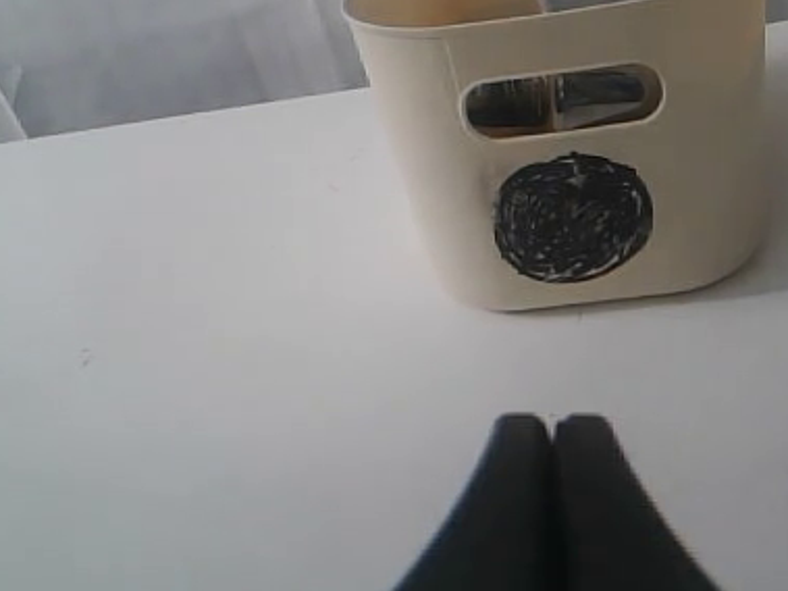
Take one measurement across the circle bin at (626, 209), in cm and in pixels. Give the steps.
Physical span ≈ 15.6 cm
Opposite edges: (382, 113), (764, 56)
Span in the image = √((764 − 382)² + (113 − 56)²) = 386 px
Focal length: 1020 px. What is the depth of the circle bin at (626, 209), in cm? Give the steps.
Depth = focal length × physical span / span in the image = 1020 × 15.6 / 386 = 41.2 cm
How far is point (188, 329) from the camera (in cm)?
49.9
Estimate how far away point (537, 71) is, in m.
0.382
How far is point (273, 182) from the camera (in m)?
0.627
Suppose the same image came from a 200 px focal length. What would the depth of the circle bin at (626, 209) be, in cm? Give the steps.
Depth = focal length × physical span / span in the image = 200 × 15.6 / 386 = 8.1 cm
